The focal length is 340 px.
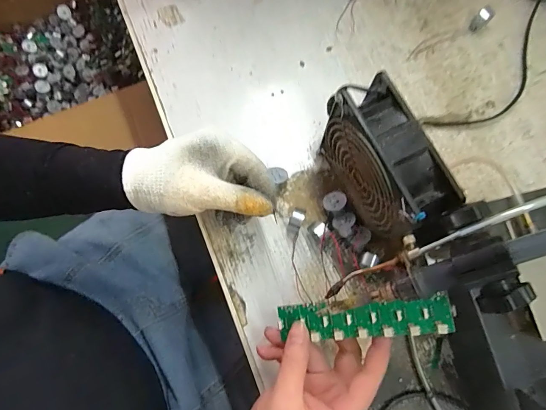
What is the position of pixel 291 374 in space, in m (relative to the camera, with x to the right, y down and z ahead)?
(0.014, 0.130, 0.260)

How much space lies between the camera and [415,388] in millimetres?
322

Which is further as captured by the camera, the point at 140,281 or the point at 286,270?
the point at 140,281

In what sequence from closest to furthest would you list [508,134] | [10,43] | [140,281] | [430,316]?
[430,316] < [508,134] < [140,281] < [10,43]

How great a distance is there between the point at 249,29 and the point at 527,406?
0.44m

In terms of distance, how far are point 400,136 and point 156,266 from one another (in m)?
0.37

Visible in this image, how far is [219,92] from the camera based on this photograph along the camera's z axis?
1.271 ft

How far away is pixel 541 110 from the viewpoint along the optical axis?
1.281 feet

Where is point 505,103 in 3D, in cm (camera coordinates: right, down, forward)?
(26.8, -11.7, 38.6)

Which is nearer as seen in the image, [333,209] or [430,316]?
[430,316]

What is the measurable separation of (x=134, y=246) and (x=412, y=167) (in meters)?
0.37

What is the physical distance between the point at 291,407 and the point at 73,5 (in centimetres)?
77.9

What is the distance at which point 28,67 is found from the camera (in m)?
0.62

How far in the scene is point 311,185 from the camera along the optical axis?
1.202ft

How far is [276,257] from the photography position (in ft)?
1.15

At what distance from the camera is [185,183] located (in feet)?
0.88

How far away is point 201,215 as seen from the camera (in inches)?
13.79

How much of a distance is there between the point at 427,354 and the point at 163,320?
30.8cm

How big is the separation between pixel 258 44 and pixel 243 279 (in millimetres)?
269

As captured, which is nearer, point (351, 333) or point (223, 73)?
point (351, 333)

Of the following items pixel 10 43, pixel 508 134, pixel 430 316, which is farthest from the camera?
pixel 10 43

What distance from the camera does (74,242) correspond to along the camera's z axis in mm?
453

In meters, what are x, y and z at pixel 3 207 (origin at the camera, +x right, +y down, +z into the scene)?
(-0.252, 0.003, 0.319)
